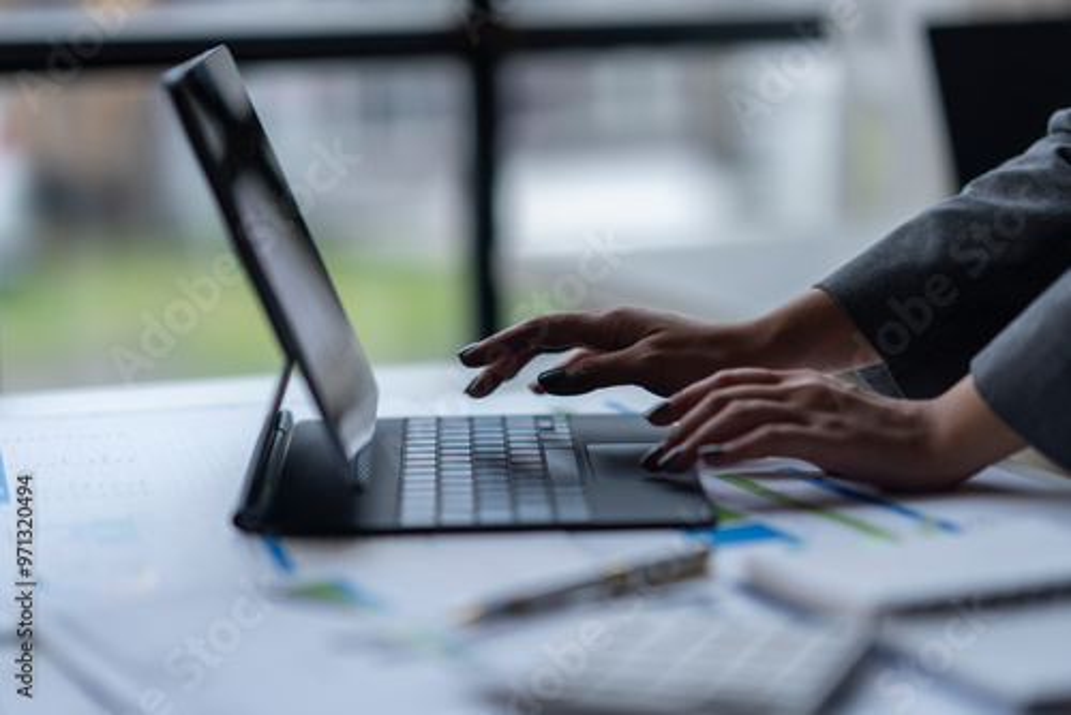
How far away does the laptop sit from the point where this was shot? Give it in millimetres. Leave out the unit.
1041

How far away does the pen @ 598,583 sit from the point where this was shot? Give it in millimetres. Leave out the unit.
889

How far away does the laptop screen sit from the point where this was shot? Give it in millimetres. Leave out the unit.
997

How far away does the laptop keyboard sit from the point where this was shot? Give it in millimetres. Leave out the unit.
1068

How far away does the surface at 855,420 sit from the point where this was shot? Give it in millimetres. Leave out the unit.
1040

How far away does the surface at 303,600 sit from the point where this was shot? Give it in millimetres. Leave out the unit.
902

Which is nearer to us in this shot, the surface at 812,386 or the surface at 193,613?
surface at 193,613

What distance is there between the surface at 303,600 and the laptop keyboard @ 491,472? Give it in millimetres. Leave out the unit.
190

